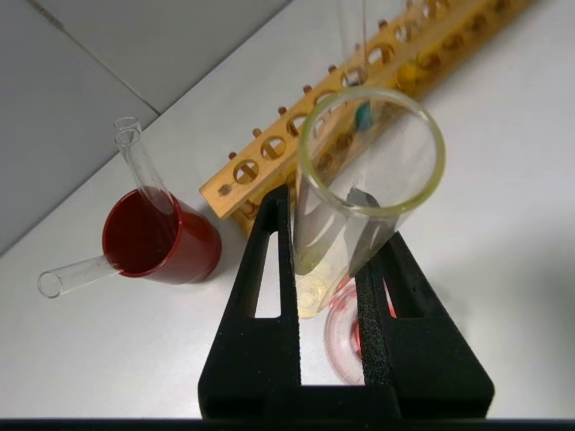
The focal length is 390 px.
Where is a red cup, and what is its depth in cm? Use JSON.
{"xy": [144, 247], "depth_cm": 37.7}
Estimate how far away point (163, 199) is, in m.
0.334
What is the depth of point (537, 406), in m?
0.290
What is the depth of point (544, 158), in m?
0.341
